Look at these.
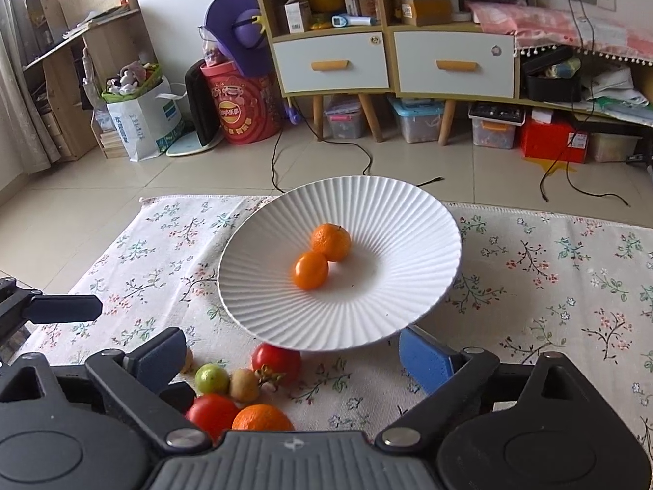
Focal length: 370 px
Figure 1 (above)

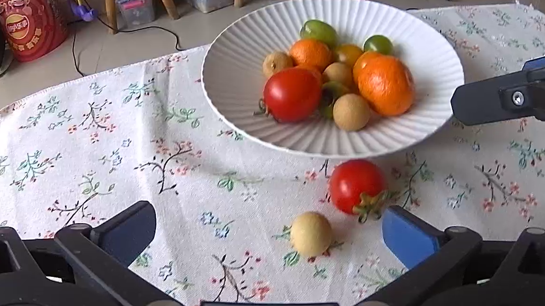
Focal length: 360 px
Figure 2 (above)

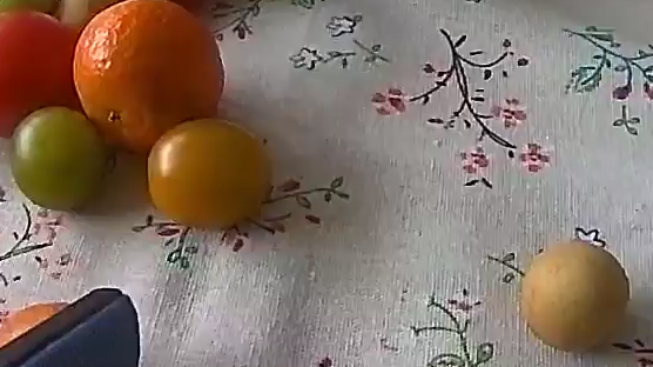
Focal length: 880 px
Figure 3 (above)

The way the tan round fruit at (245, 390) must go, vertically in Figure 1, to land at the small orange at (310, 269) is up.
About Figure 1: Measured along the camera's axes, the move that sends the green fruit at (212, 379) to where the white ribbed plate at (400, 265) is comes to 6.0 inches to the right, 3.2 inches up and 2.1 inches forward.
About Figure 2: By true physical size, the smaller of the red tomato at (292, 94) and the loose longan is the loose longan.
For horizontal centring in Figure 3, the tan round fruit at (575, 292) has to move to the left.
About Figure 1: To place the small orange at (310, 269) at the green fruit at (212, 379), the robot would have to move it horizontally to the left in the image.
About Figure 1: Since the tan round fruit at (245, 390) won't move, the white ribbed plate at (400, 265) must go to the left in the image to meet it.
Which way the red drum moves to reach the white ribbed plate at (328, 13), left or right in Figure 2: right.
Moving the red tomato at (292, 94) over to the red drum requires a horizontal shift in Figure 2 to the left.
